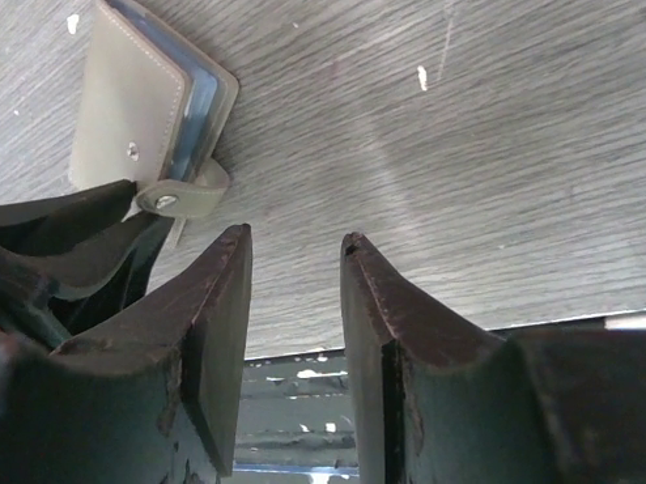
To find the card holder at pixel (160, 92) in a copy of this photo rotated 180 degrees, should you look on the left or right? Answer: right
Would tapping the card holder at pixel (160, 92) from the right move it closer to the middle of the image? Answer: no
